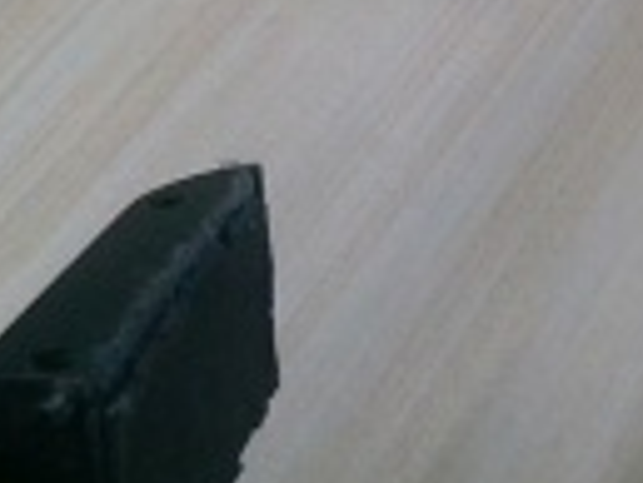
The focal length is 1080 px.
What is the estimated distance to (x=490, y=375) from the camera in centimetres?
14.1

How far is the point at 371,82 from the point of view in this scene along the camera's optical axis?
165 mm

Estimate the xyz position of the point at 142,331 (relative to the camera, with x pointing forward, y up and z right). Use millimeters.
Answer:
(75, -6, -11)

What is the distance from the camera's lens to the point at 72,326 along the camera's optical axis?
7.5cm

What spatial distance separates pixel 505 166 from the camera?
0.156 meters

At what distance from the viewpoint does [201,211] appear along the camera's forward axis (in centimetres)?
9.0

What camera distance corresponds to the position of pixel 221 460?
0.089 metres

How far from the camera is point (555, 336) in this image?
142mm

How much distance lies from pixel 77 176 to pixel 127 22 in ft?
0.094

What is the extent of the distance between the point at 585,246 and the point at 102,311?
0.088m

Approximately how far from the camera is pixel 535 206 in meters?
0.152

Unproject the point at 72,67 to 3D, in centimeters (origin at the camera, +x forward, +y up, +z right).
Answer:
(17.2, 2.7, -3.6)

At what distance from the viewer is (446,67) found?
0.165m

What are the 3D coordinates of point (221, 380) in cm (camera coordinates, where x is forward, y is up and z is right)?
(8.9, -1.1, -0.7)

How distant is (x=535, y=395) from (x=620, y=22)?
6.5cm

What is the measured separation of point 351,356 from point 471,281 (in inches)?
0.75
